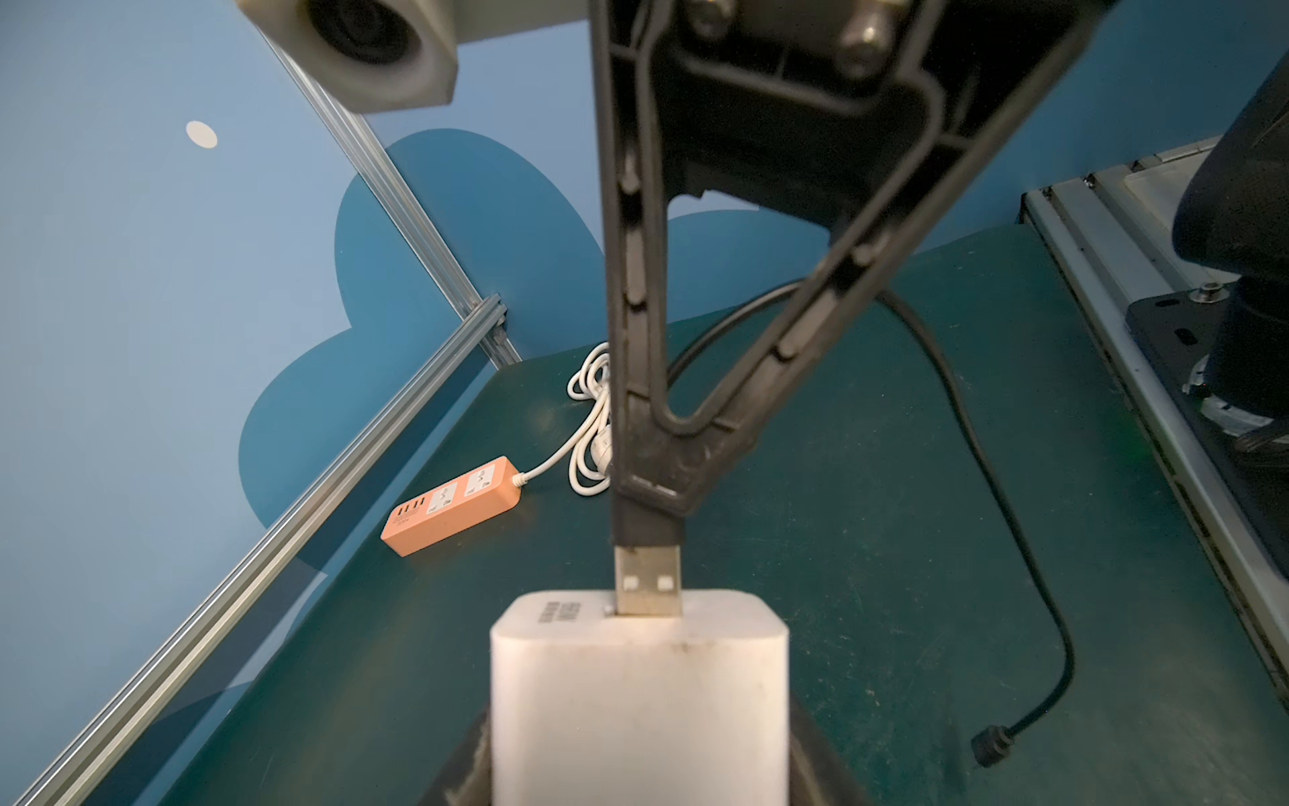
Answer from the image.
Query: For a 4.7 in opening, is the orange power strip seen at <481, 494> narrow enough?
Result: Yes.
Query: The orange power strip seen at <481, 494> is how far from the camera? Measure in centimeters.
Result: 43.7 cm.
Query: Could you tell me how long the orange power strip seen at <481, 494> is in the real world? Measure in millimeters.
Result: 150 mm.
